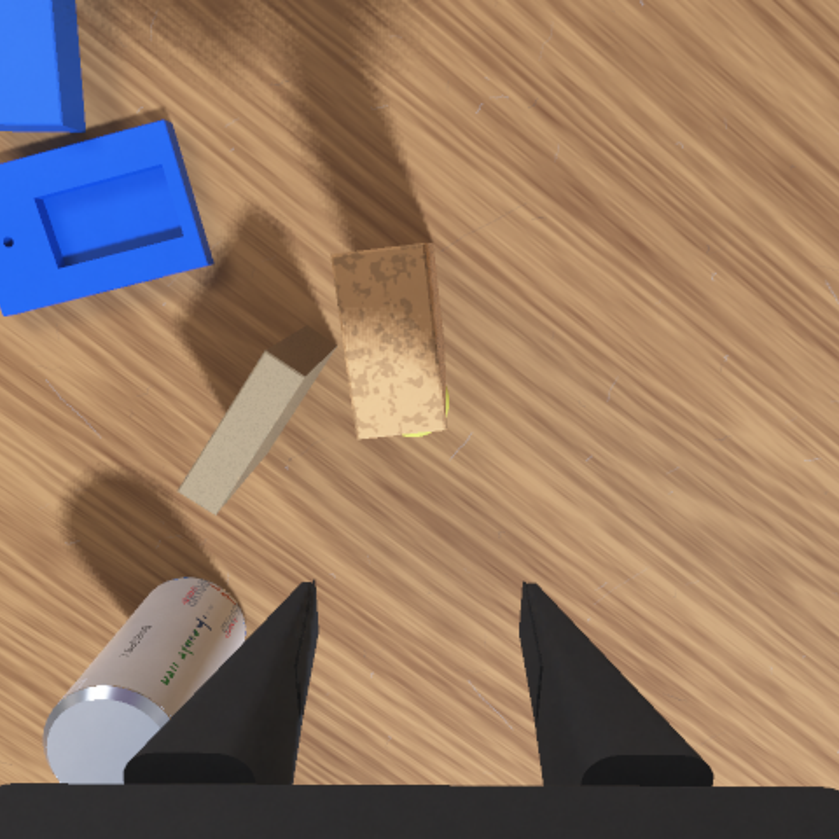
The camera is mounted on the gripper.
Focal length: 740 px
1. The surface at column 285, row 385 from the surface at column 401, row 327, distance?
10.8 centimetres
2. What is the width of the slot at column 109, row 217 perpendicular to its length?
3.8 centimetres
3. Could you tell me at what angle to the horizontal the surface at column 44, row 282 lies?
0°
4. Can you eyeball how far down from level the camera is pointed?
77°
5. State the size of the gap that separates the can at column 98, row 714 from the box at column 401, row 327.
17.8 centimetres
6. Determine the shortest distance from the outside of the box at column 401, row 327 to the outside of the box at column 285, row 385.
3.1 centimetres
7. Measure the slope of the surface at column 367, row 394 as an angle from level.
0°
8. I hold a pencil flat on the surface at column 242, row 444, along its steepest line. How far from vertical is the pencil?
90°
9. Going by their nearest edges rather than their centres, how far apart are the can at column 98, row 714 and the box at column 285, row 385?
8.8 centimetres
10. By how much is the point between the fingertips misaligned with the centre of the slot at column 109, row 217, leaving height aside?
19.7 centimetres
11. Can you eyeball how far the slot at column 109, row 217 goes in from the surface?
0.9 centimetres
